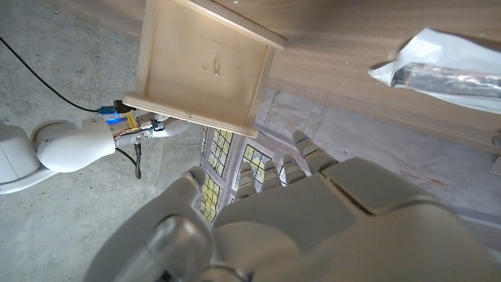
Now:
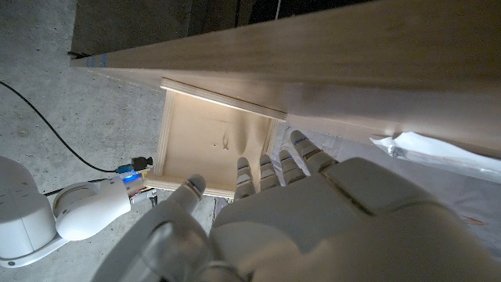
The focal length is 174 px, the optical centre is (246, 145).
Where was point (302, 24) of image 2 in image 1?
out of view
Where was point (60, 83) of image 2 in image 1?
[12, 12]
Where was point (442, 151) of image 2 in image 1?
[452, 53]
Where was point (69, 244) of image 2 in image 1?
[43, 200]
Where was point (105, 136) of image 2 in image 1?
[76, 86]
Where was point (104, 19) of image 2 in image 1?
out of view
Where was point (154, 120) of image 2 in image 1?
[133, 73]
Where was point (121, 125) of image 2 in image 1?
[95, 75]
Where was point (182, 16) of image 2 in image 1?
out of view
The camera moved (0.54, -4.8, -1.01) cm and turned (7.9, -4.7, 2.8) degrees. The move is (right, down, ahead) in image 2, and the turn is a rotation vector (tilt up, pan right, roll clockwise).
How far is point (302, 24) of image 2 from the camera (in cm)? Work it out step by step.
In image 1: out of view, so can't triangulate
Depth by eye ≈ 6.7 cm
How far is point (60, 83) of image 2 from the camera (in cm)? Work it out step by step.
In image 1: (12, 12)
Lens distortion: small, but non-square pixels can throw off triangulation
Depth by eye ≈ 68.0 cm
